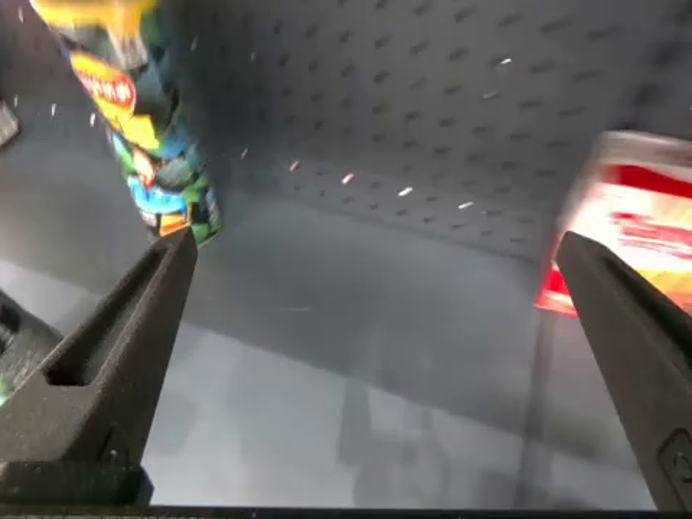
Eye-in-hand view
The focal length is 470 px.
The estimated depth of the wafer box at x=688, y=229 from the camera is 30.5 centimeters.
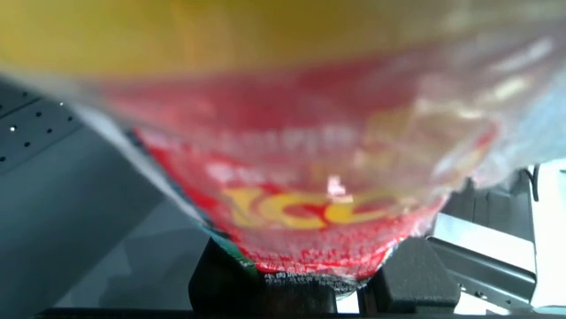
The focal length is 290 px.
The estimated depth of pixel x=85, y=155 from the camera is 31.3 centimeters.
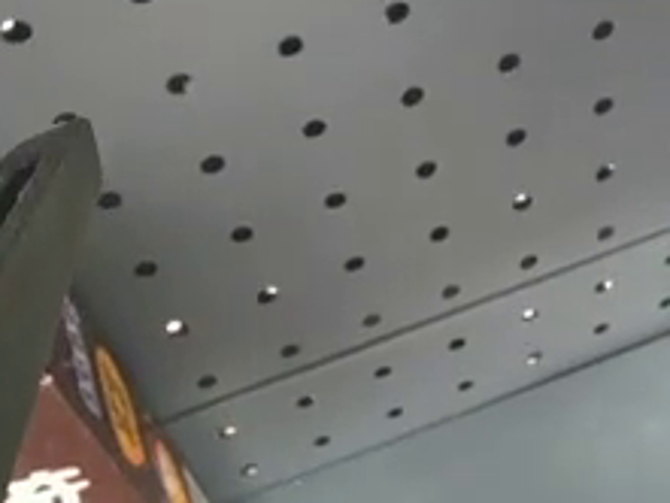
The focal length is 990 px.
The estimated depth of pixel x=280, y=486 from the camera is 33.0 centimeters.
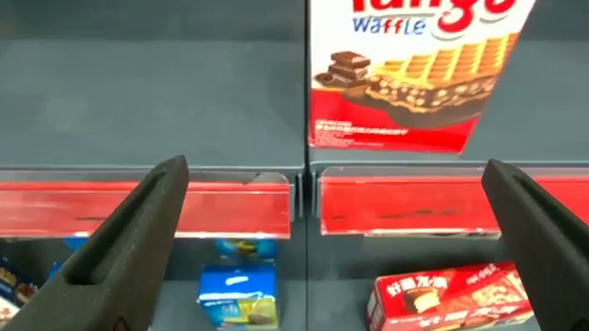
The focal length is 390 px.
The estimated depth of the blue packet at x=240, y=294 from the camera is 47.4 centimeters.
